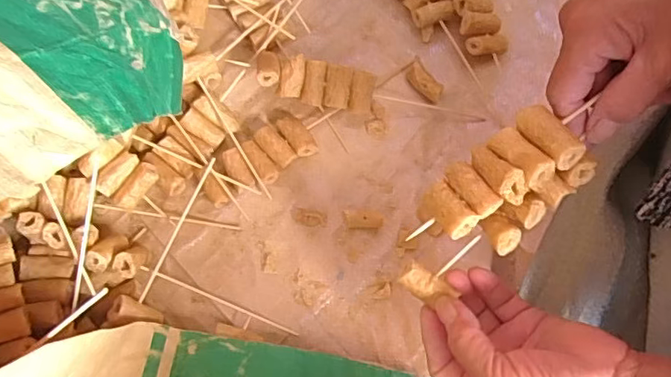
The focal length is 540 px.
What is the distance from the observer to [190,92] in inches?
18.26

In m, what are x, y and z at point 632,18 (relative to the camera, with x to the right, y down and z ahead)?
(0.150, -0.086, 0.270)

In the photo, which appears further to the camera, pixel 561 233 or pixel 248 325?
pixel 248 325

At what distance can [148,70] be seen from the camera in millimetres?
324

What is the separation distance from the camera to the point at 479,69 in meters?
0.501

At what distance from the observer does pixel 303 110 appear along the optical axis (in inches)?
19.14

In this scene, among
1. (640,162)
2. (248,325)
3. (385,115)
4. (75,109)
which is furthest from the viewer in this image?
(385,115)

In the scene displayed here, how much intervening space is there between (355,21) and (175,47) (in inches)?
8.76

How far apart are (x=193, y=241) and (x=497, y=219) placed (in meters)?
0.253

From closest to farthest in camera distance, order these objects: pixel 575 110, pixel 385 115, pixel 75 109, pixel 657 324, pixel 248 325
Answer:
pixel 75 109 → pixel 575 110 → pixel 657 324 → pixel 248 325 → pixel 385 115

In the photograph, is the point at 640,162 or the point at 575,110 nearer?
the point at 575,110

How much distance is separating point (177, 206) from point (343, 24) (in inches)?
9.09

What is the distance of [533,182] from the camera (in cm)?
30.0

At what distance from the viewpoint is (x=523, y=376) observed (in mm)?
285

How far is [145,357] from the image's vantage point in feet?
1.283

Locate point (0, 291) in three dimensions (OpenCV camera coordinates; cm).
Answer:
(-23.1, 7.1, 36.9)

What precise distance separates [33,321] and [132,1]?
0.245 meters

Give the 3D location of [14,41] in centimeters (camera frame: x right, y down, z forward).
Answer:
(-14.6, -6.7, 24.3)

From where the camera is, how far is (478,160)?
0.315m

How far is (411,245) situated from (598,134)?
7.20 inches

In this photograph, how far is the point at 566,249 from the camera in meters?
0.386

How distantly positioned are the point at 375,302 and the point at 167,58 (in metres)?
0.247

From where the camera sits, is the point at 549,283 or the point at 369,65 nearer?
the point at 549,283
